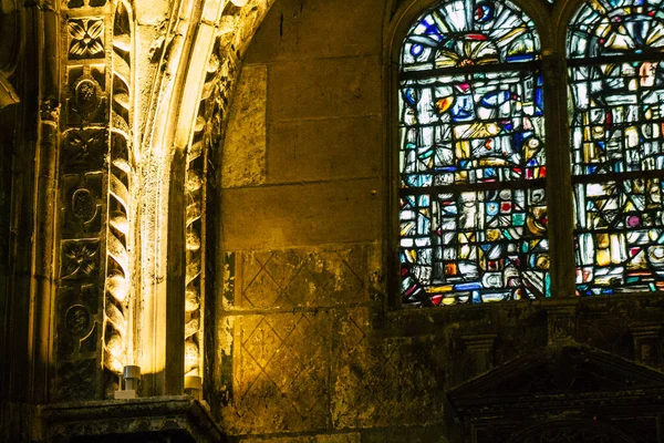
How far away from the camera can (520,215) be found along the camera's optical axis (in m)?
16.3

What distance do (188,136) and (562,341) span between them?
2932 mm

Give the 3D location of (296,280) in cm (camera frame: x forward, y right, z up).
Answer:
(1623, -26, -42)

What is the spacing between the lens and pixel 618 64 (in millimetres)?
16750

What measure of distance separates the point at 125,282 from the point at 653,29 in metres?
4.51

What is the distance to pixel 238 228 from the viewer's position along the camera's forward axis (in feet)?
54.0

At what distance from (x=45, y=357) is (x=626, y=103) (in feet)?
15.5

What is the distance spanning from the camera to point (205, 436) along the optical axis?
15.1 m

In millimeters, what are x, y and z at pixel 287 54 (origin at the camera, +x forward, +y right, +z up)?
(16953, -334, 1243)

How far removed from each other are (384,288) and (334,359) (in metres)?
0.63

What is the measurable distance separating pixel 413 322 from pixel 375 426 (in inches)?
31.5

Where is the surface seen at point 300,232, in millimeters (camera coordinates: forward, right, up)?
(16344, -227, -76)

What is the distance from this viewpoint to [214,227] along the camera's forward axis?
16.4 meters

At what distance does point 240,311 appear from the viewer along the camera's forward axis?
1622cm

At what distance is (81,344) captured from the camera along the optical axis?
587 inches

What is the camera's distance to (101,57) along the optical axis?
610 inches

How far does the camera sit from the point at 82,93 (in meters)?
15.5

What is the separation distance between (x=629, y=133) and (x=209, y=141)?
120 inches
